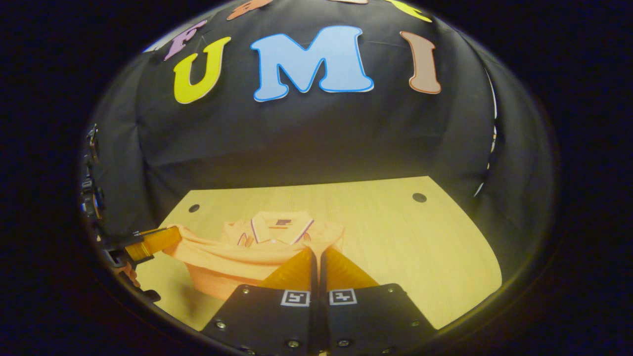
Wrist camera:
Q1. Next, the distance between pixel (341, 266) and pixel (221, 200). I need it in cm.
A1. About 56 centimeters.

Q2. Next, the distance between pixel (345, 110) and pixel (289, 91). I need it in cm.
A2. About 17 centimeters.

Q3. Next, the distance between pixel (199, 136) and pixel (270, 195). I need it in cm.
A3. About 38 centimeters.

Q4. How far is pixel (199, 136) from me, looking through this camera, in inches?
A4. It's roughly 17 inches from the lens.

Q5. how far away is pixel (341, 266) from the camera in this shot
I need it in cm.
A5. Roughly 10 centimeters.

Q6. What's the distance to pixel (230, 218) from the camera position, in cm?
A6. About 43 centimeters from the camera.

